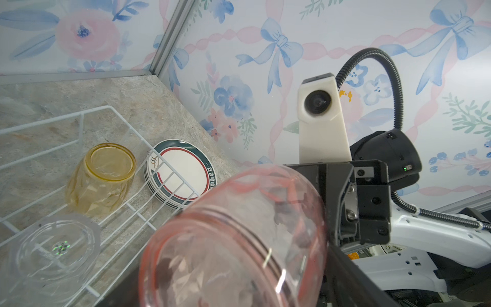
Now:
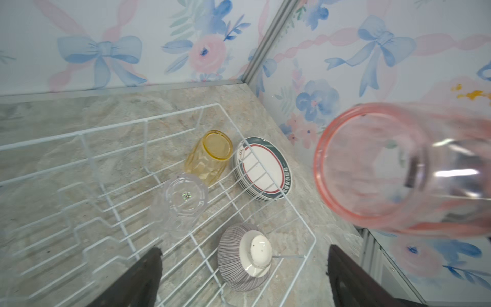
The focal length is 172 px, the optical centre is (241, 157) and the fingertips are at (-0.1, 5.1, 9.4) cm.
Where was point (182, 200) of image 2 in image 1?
[53, 257]
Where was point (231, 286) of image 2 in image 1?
out of view
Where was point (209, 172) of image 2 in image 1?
[106, 196]
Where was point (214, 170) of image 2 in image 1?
[114, 193]
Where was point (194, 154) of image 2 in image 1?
[76, 179]
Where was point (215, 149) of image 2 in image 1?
[108, 168]
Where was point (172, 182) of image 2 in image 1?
[32, 234]
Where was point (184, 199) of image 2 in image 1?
[56, 254]
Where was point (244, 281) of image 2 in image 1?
out of view
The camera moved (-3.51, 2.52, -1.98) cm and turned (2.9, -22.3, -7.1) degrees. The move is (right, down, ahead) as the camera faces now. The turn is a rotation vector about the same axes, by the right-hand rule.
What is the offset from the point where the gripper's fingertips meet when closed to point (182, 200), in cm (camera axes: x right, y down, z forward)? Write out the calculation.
In image 1: (53, 257)
Lens distortion: small
Without the rotation = (53, 257) rotated by (-2.9, 22.3, 7.1) degrees = (150, 226)
Parallax in x = 150 - 182 = -32 px
Pixels from centre = 150 - 241 = -91 px
Depth = (focal length × move right - pixels from centre × move ahead) / parallax = (172 × (-3.51) - (-91) × (-1.98)) / (-32) = (-603.72 - 180.18) / (-32) = -783.9 / (-32) = 24.5 cm
Right of the camera ≈ -8.3 cm
Down from the camera ≈ 5.7 cm
Offset = (right, down, depth) - fingertips = (-8.3, 5.7, 24.5) - (-0.1, 5.1, 9.4) = (-8.2, 0.6, 15.1) cm
Is that point where the fingertips would close? no
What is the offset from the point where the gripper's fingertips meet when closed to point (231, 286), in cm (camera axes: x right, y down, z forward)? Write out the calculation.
In image 1: out of view, so can't triangulate
Depth ≈ 29.2 cm
Right of the camera ≈ -1.7 cm
Down from the camera ≈ 20.5 cm
Offset = (right, down, depth) - fingertips = (-1.7, 20.5, 29.2) - (-0.1, 5.1, 9.4) = (-1.6, 15.4, 19.8) cm
Is that point where the fingertips would close? no
